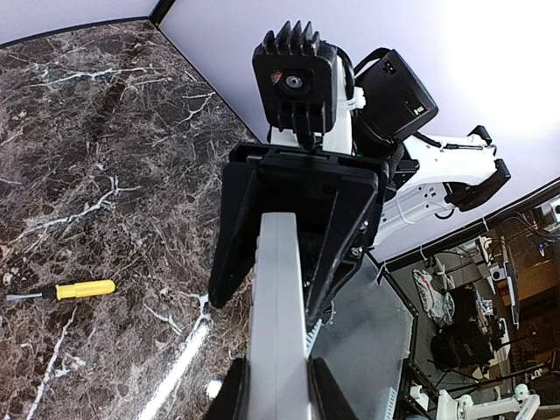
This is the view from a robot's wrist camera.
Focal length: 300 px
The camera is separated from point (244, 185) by 165 millimeters.
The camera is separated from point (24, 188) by 313 millimeters.
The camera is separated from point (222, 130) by 659 millimeters.
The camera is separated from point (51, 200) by 339 millimeters.
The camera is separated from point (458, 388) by 2853 millimeters.
